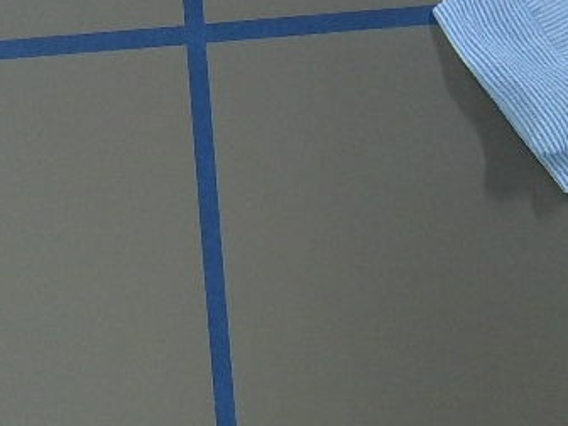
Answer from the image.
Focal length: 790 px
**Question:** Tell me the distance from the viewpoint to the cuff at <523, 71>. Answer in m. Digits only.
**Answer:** 0.404

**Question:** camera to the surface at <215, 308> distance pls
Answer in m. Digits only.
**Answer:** 0.392

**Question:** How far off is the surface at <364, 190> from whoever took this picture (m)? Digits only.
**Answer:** 0.403

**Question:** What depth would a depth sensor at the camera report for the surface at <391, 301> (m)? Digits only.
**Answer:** 0.399

